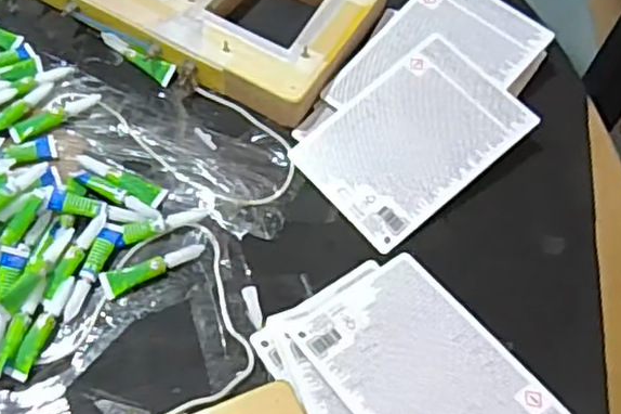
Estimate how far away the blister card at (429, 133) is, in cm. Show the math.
Opposite edges: (334, 206), (486, 76)
Real size ~ 16.3 cm
Apparent size = sqrt((486 - 334)**2 + (206 - 76)**2) = 200 px
Focal length ~ 700 px
Depth = focal length * real size / apparent size = 700 * 16.3 / 200 = 57.0 cm
